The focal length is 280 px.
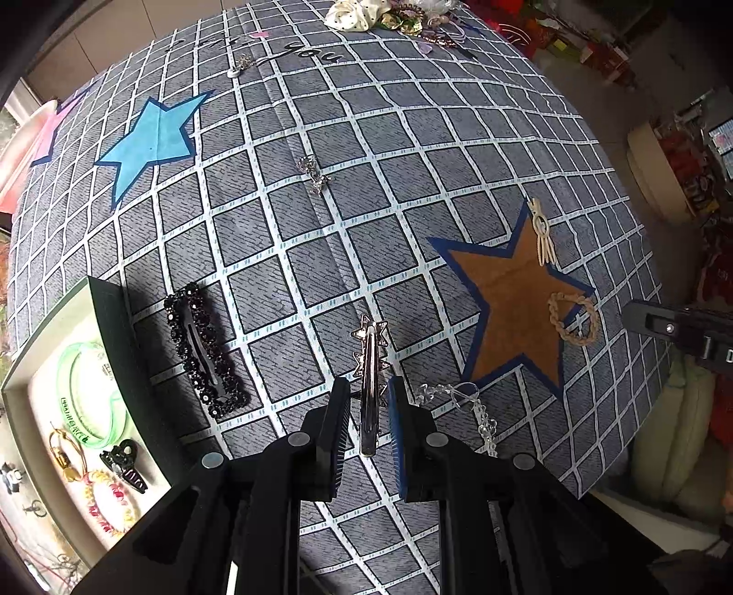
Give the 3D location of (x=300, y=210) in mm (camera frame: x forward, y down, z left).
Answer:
(167, -65, 44)

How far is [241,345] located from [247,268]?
0.154ft

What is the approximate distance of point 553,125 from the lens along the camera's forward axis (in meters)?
0.228

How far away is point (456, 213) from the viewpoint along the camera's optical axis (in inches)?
7.29

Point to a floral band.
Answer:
[109, 503]

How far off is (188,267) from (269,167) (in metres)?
0.086

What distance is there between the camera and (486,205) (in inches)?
7.48

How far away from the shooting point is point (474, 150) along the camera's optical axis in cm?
19.7

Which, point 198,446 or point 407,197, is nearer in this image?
point 198,446

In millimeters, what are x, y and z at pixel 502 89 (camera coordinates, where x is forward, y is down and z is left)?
(220, -255, -151)

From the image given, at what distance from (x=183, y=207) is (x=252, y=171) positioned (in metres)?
0.056

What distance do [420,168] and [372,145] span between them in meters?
0.039

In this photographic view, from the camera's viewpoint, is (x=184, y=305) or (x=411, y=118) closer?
(x=184, y=305)

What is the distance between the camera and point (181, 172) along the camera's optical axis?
0.516 feet

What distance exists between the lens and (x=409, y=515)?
15.5 cm

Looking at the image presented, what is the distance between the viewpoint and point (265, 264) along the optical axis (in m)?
0.161

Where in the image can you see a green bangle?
[90,393]

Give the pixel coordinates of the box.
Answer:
(112, 330)

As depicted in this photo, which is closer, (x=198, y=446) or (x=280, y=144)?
(x=198, y=446)

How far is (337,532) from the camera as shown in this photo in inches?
5.78
